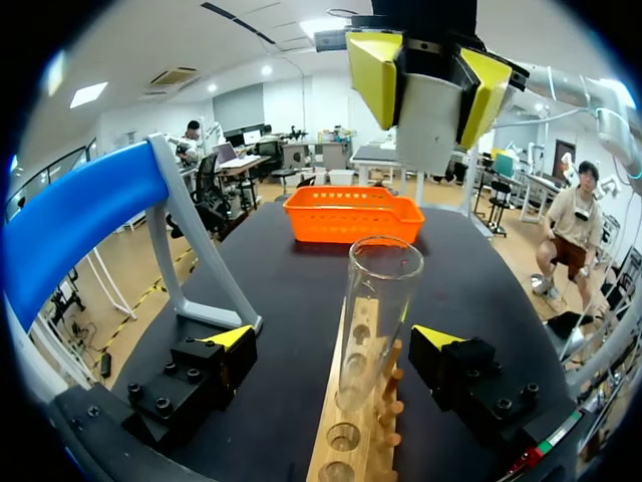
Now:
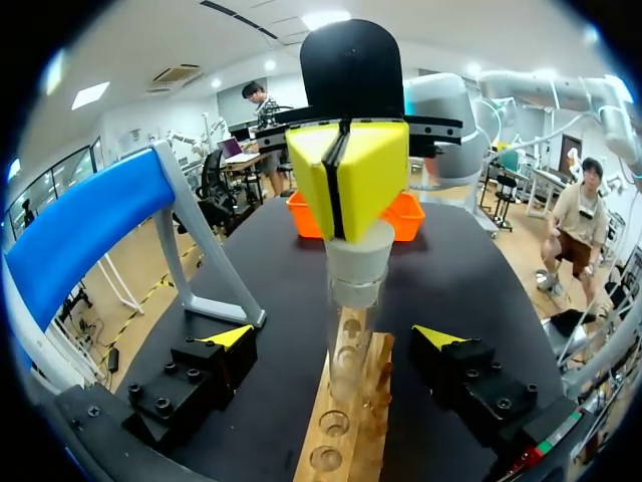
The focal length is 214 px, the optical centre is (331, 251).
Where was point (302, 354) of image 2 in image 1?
[302, 362]
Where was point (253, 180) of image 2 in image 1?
[247, 186]
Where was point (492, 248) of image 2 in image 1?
[490, 251]
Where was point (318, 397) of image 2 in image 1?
[325, 406]
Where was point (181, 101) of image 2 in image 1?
[177, 105]
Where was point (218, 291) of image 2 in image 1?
[212, 296]
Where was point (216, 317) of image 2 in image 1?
[209, 323]
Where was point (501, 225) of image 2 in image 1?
[495, 231]
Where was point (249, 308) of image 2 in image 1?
[244, 313]
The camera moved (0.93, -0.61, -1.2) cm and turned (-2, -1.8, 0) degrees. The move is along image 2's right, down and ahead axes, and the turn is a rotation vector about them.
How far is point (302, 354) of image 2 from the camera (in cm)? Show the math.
Match in image 1: (302, 362)
Lens distortion: too large to triangulate
Estimated depth ≈ 25.0 cm
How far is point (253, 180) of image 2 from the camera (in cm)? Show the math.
Match in image 1: (247, 186)
Lens distortion: too large to triangulate
Estimated depth ≈ 243.5 cm
